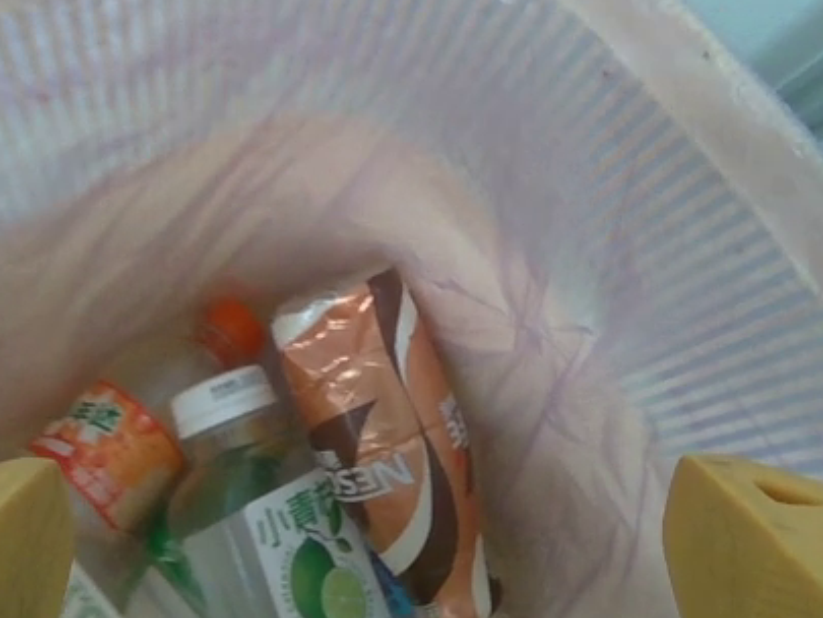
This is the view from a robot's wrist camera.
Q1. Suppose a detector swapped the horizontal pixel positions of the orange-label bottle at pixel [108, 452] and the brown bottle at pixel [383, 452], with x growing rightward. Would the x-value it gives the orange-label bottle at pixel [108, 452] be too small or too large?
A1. Too large.

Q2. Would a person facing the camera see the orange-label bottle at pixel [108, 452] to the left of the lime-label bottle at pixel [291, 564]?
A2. No.

